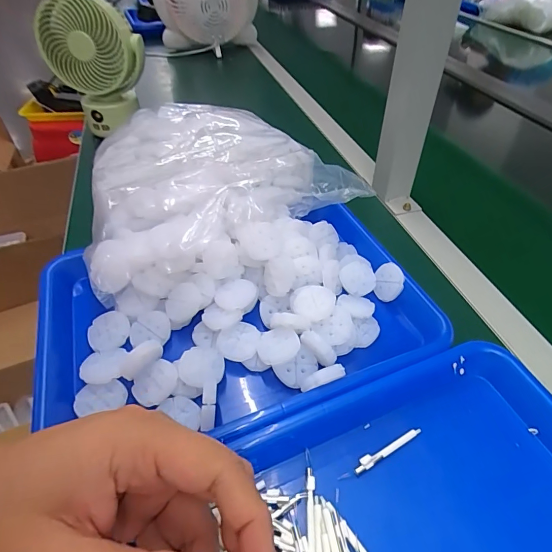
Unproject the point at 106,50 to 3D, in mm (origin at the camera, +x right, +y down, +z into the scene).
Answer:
(-241, -322, 550)

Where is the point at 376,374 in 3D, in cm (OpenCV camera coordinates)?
(8.0, 7.7, 29.5)

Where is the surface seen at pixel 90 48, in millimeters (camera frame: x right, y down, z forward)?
(-263, -325, 552)

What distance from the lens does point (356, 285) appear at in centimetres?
37.7

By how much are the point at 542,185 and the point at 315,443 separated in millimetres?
2474

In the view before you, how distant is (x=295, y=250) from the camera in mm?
377

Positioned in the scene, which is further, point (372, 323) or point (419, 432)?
point (372, 323)

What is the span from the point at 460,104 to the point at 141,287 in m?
2.053

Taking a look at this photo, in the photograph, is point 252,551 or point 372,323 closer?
point 252,551

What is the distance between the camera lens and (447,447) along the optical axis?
10.89 inches

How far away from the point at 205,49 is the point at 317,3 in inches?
43.06

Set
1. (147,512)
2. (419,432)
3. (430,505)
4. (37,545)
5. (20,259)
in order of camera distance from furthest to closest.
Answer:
(20,259), (419,432), (430,505), (147,512), (37,545)

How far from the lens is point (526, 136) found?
6.246ft

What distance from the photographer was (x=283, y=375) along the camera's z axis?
0.315 meters

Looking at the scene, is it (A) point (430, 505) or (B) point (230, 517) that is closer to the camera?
(B) point (230, 517)

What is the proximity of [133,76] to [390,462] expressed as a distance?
634mm

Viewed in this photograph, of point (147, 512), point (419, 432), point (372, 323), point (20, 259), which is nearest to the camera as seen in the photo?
point (147, 512)

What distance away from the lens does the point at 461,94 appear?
1.819m

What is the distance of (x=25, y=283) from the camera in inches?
33.95

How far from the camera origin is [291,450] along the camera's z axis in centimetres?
27.9

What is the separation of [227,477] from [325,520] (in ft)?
0.362

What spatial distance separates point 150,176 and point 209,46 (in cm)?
73.6

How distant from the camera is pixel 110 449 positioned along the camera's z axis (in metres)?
0.168
